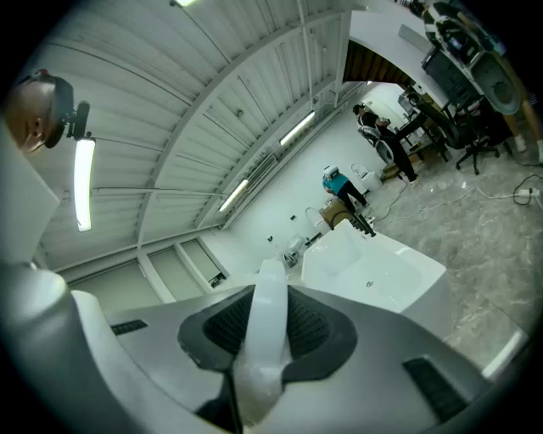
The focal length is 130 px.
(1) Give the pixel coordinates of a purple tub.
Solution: There isn't a purple tub in this view.
